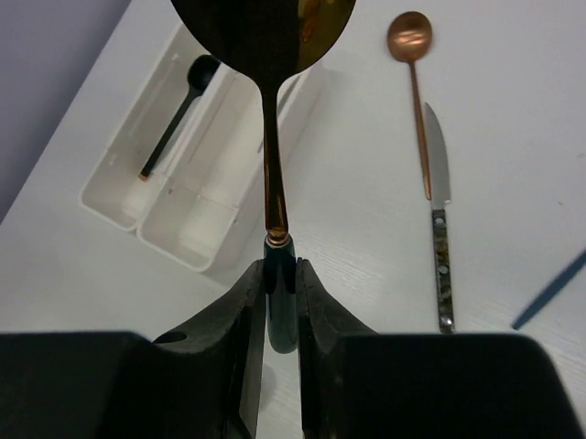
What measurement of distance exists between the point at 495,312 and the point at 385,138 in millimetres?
200

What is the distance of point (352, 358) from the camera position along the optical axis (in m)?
0.033

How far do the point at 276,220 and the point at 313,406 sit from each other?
0.068m

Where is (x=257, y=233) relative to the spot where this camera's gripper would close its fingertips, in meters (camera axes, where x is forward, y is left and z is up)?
(0.249, 0.036, 0.007)

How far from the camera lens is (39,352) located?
0.033 m

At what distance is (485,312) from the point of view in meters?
0.317

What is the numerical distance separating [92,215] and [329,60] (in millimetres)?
362

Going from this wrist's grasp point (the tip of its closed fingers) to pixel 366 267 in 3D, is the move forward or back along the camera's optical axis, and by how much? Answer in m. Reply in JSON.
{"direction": "forward", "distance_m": 0.207}

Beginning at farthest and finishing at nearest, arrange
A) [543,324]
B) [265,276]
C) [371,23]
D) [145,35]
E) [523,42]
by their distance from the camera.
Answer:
[145,35] → [371,23] → [523,42] → [543,324] → [265,276]

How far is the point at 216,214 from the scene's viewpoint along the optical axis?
41.5 centimetres

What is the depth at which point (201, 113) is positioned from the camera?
15.26 inches

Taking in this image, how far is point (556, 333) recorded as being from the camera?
0.978ft

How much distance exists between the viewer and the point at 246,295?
0.102 meters

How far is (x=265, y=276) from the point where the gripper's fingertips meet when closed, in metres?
0.017

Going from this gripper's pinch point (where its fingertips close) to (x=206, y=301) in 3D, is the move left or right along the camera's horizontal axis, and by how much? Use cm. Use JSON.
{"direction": "left", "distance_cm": 9.1}

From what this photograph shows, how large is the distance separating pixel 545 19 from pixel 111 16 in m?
0.603

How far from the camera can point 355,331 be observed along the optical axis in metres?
0.076

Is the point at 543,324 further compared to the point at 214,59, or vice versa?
the point at 214,59

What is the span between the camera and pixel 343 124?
0.406m

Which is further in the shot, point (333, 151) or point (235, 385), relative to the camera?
point (333, 151)

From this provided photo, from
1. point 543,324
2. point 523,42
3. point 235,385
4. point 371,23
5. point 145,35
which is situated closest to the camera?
point 235,385

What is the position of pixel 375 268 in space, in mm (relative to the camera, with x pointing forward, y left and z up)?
(353, -79, -45)

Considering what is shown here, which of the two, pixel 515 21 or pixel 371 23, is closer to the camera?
pixel 515 21

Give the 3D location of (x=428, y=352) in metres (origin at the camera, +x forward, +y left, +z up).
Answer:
(0.033, -0.012, -0.012)

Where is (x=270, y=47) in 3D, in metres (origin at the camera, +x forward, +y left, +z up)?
(0.088, 0.006, 0.043)

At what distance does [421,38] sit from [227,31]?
37.1cm

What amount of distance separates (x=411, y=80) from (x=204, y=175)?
0.256m
